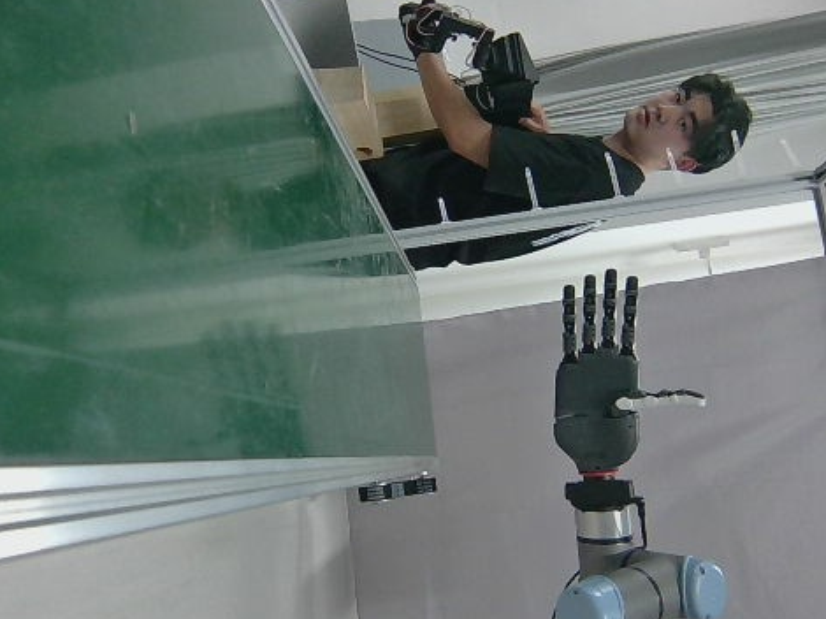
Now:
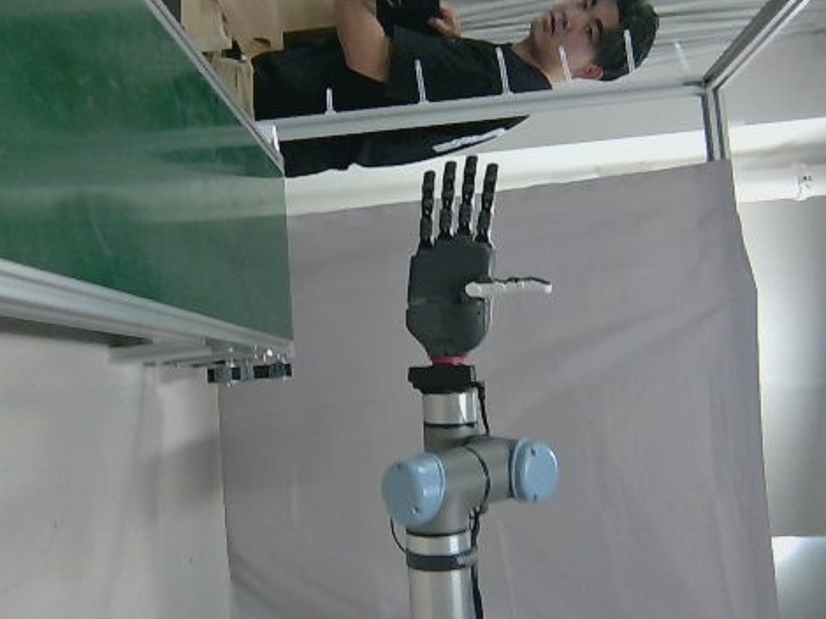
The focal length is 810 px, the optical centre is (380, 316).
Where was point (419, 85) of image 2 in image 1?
[529, 190]
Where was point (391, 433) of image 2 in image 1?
[523, 538]
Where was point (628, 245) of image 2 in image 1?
[752, 342]
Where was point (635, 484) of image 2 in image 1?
[779, 586]
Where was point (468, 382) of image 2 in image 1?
[627, 498]
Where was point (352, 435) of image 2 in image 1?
[484, 541]
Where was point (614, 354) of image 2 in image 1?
[747, 452]
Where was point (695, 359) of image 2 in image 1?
out of view
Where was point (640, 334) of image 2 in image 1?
[772, 432]
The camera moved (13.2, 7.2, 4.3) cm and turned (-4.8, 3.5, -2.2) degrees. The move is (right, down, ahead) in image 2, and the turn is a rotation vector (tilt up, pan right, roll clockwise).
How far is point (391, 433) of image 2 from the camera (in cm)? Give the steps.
In image 1: (523, 538)
Lens distortion: small
Corrected for the turn = (523, 538) rotated by (4.8, -3.5, 2.2) degrees = (463, 469)
Shift in x = 463 − 391 = 72 px
Pixels from centre = 463 − 380 = 83 px
Depth = (focal length × move right − pixels from centre × move ahead) / shift = (810 × 13.2 − 83 × 4.3) / 72 = (10692 − 356.9) / 72 = 10335.1 / 72 = 143.5 cm
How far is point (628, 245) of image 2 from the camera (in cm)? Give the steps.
In image 1: (752, 342)
Lens distortion: small
Corrected for the turn = (752, 342) rotated by (4.8, -3.5, 2.2) degrees = (694, 287)
Shift in x = 694 − 628 = 66 px
Pixels from centre = 694 − 380 = 314 px
Depth = (focal length × move right − pixels from centre × move ahead) / shift = (810 × 13.2 − 314 × 4.3) / 66 = (10692 − 1350.2) / 66 = 9341.8 / 66 = 141.5 cm
